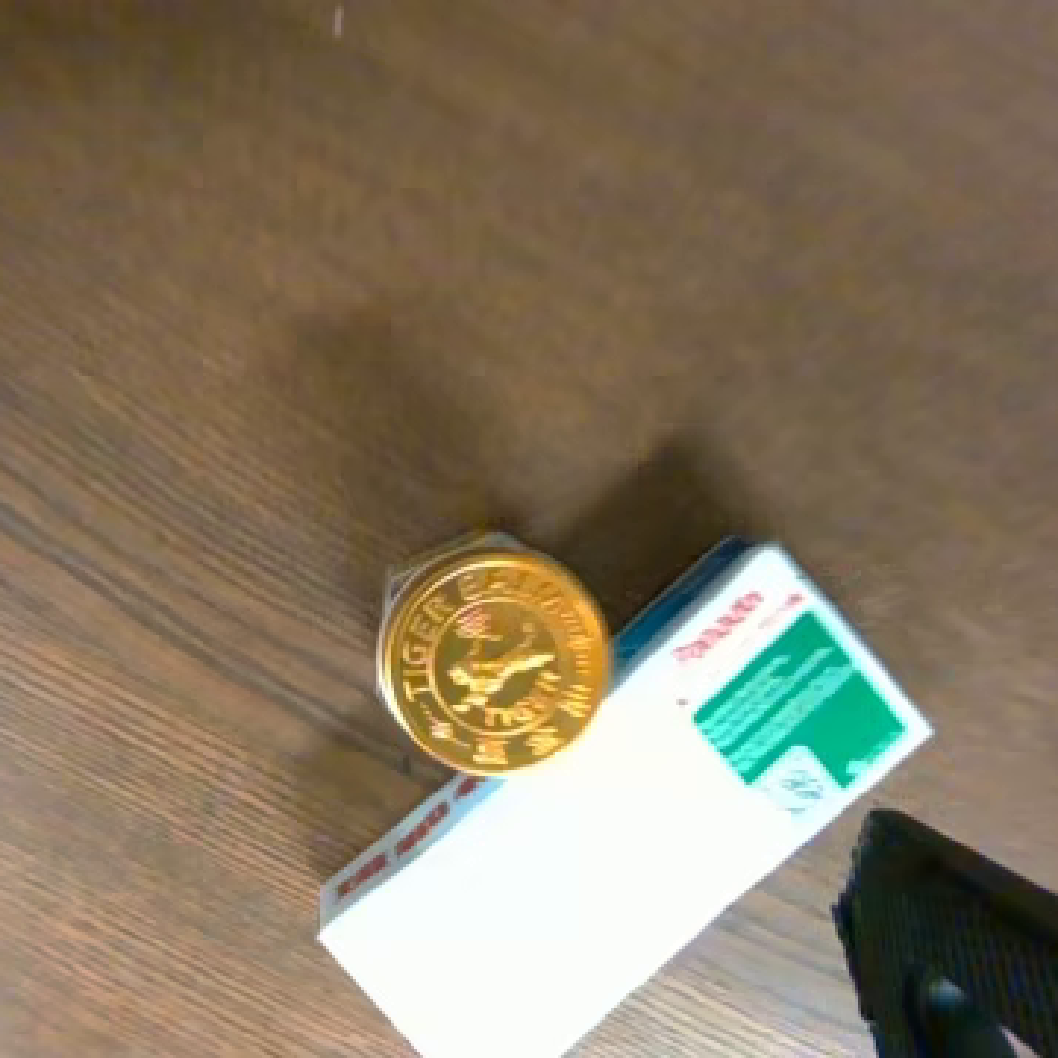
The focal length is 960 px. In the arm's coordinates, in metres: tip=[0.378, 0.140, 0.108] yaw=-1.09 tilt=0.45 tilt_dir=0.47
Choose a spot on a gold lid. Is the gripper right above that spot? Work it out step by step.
Gold lid: pixel (492, 642)
Spot straight below the gripper: (387, 723)
Gap right in the picture ≈ 0.018 m
Gap up in the picture ≈ 0.014 m
Picture right, in the arm's axes = (cos(yaw), sin(yaw)) = (cos(-1.09), sin(-1.09)) = (0.462, -0.887)
Picture up, in the arm's axes = (-sin(yaw), cos(yaw)) = (0.887, 0.462)
Move = gap right × picture right + gap up × picture up = 0.018 × (0.462, -0.887) + 0.014 × (0.887, 0.462) = (0.021, -0.009) m
Goal = tip + move = (0.378, 0.140) + (0.021, -0.009) = (0.399, 0.131) m
Distance to move = √(0.021² + (-0.009)²) = 0.023 m
Lined up (within 0.02 m)? 0.023 ≥ 0.02, so no
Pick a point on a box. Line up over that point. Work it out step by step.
Box: pixel (556, 871)
Spot straight below the gripper: (387, 723)
Gap right in the picture ≈ 0.034 m
Gap up in the picture ≈ -0.035 m
Picture right, in the arm's axes = (cos(yaw), sin(yaw)) = (cos(-1.09), sin(-1.09)) = (0.462, -0.887)
Picture up, in the arm's axes = (-sin(yaw), cos(yaw)) = (0.887, 0.462)
Move = gap right × picture right + gap up × picture up = 0.034 × (0.462, -0.887) + (-0.035) × (0.887, 0.462) = (-0.015, -0.046) m
Goal = tip + move = (0.378, 0.140) + (-0.015, -0.046) = (0.363, 0.094) m
Distance to move = √((-0.015)² + (-0.046)²) = 0.048 m
Lined up to begin with (within 0.02 m)? 0.048 ≥ 0.02, so no
